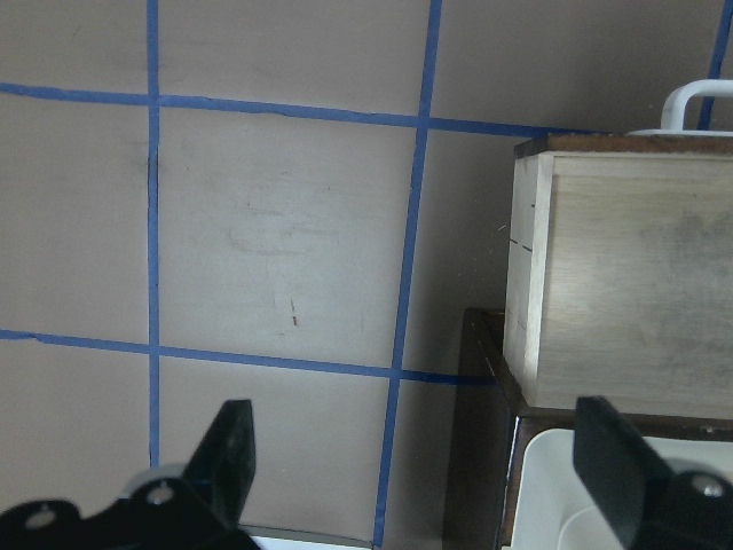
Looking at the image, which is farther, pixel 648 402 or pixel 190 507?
pixel 648 402

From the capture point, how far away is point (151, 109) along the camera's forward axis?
48.5 cm

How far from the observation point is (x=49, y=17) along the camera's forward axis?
1.569ft

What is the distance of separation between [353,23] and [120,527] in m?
0.464

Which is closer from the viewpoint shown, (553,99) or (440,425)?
(553,99)

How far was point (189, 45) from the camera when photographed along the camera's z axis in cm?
47.6

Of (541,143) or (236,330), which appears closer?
(541,143)

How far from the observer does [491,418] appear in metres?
0.429

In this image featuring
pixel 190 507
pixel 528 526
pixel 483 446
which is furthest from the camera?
pixel 483 446

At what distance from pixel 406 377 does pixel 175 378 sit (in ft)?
0.745

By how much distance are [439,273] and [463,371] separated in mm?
98

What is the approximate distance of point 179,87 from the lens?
482 millimetres

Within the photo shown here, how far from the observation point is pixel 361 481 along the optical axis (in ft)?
1.755

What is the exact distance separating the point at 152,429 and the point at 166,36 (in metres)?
0.376

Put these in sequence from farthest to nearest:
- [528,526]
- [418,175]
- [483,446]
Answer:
[418,175]
[483,446]
[528,526]

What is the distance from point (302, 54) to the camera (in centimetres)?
47.3

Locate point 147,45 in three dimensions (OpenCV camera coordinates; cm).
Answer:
(-20.0, -20.9, 47.8)

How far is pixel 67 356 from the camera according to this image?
0.526 m

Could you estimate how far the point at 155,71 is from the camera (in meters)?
0.481

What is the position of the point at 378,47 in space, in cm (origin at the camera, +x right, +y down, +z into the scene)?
(0.8, -20.3, 47.0)

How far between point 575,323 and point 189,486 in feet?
1.061

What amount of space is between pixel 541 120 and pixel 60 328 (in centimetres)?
49.8

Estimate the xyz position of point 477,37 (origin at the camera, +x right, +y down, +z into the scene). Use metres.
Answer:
(0.094, -0.210, 0.465)
